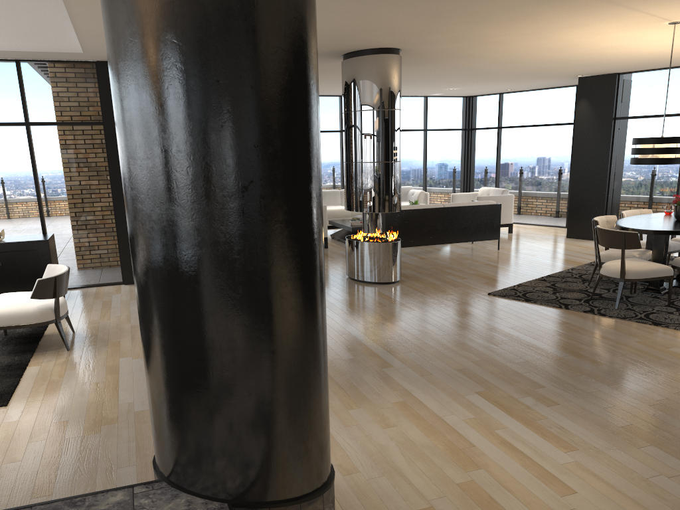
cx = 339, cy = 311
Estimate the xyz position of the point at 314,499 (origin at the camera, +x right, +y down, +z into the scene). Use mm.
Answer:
(-108, 799, 2485)

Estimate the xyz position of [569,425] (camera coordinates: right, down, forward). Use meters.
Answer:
(1.38, 0.69, 3.52)

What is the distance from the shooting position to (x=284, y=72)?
6.65 ft

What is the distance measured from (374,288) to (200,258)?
199 inches

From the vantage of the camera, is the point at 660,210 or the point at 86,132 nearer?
the point at 86,132

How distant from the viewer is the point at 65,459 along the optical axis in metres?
3.28

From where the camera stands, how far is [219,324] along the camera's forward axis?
2.24m

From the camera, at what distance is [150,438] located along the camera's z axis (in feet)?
11.5

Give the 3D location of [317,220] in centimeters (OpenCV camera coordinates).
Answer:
(-9, -35, 226)

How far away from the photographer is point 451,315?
589 centimetres

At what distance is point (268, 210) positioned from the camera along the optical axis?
83.6 inches

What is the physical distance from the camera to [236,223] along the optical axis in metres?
2.13

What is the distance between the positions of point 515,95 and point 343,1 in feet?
28.9

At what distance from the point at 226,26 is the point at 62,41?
5486mm

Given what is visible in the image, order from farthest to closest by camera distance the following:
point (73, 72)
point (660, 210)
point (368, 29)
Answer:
point (660, 210), point (73, 72), point (368, 29)

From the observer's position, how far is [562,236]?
1090 cm

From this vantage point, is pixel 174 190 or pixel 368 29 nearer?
pixel 174 190

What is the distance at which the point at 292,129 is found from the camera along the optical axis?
2089 millimetres

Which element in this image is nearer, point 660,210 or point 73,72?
point 73,72

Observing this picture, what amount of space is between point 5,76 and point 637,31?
22.9 feet

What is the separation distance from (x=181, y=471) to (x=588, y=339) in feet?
12.6

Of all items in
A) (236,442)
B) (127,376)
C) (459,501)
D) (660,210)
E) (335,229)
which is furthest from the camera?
(335,229)

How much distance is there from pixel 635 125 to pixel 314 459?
9.33m
